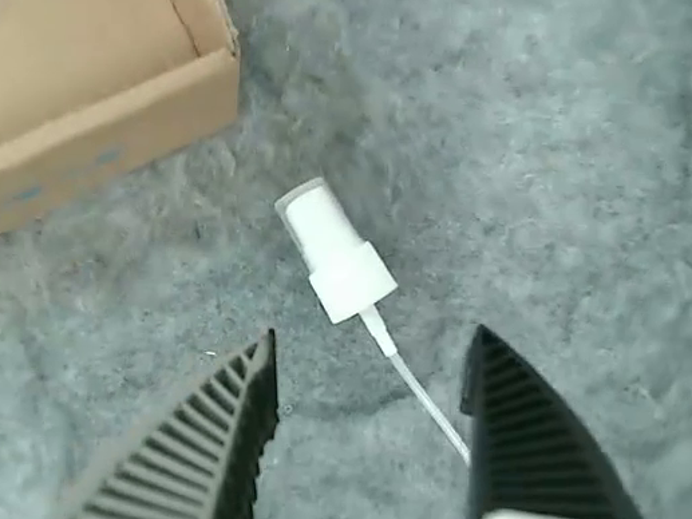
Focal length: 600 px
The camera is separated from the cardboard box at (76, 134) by 6.1in.
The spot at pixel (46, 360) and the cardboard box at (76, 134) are 3.0in apart.
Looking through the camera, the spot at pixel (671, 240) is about 9.0in away.
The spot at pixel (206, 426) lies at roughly 4.0in from the camera.
